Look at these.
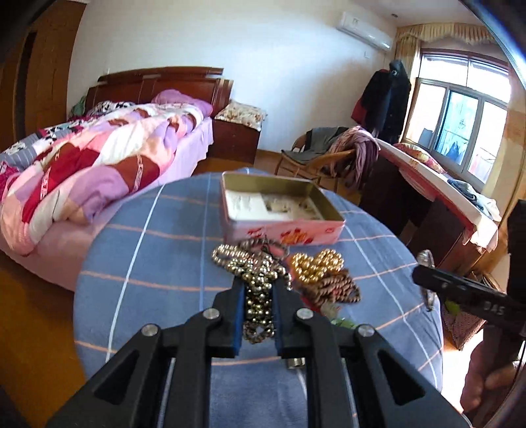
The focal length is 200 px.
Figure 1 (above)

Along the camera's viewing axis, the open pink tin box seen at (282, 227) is 28 cm out.
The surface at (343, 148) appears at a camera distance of 112 cm.
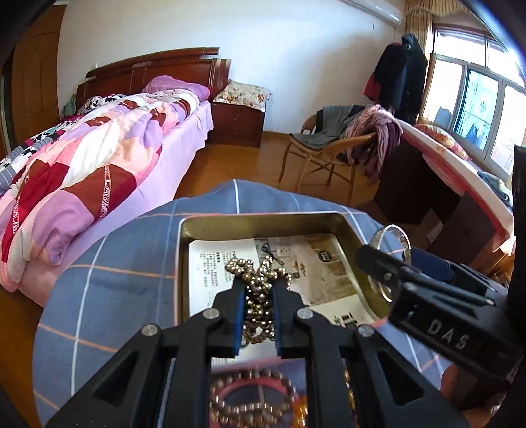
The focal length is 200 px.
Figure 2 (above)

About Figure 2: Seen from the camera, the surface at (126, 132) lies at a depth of 58 cm.
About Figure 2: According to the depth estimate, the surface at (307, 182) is 155 cm from the camera.
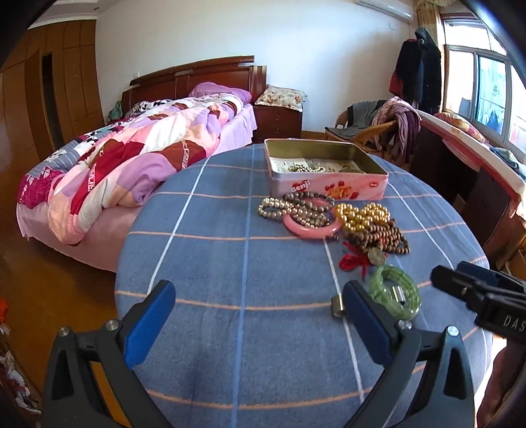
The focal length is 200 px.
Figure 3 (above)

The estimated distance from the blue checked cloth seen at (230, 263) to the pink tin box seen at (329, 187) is 18 cm.
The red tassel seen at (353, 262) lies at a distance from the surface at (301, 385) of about 14 cm.
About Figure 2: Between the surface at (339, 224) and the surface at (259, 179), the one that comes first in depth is the surface at (339, 224).
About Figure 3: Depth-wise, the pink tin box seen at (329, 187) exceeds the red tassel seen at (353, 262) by 8 cm.
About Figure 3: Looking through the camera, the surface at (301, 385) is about 11 cm away.
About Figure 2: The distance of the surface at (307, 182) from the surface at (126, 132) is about 132 cm.
